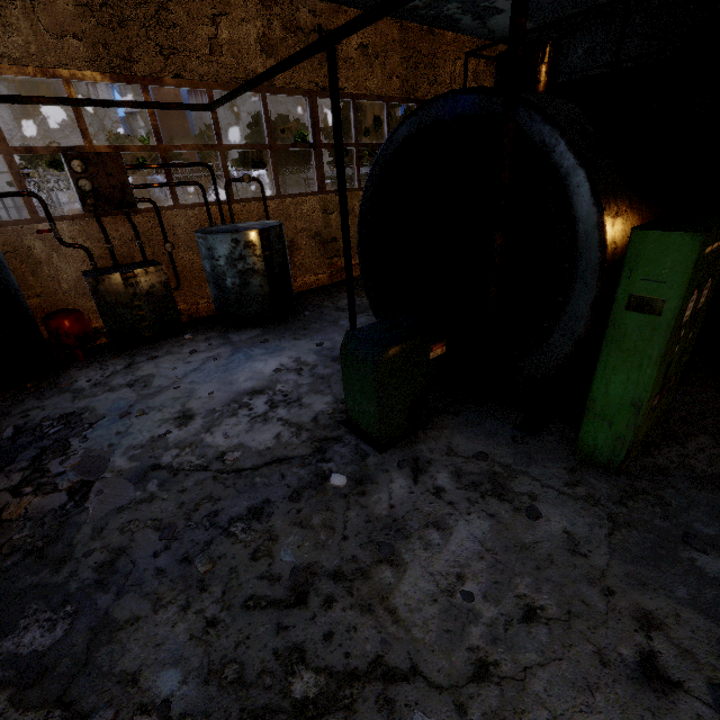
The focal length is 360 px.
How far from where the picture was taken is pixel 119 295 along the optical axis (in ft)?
24.0

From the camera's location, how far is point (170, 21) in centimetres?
725

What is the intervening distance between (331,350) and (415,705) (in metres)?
5.43

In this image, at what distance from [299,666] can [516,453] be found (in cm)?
299

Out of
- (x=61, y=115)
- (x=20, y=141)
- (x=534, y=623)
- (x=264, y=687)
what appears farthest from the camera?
(x=61, y=115)

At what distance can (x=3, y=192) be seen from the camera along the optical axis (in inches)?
248

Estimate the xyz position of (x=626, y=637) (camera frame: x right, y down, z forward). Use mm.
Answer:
(1861, 1939, 2518)

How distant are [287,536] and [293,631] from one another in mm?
835

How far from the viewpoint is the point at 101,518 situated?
3.76m

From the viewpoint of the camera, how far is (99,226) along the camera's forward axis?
7.37 m

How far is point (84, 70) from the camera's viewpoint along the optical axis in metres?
6.72

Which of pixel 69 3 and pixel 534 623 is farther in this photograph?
pixel 69 3

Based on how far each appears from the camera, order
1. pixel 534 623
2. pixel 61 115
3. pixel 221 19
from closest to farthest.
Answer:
pixel 534 623 → pixel 221 19 → pixel 61 115

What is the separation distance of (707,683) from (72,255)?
1052 centimetres

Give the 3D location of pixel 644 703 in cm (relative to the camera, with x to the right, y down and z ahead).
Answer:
(174, 211, 221)

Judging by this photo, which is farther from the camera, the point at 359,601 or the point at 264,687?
the point at 359,601

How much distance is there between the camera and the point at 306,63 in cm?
909

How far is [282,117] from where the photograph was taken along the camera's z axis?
38438 millimetres

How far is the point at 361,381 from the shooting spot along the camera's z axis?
4.25 metres

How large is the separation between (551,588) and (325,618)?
178 cm

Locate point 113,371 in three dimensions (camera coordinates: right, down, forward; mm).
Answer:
(-4710, 225, 6867)

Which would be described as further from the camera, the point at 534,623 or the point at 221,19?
the point at 221,19

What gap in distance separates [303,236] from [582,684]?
1046cm
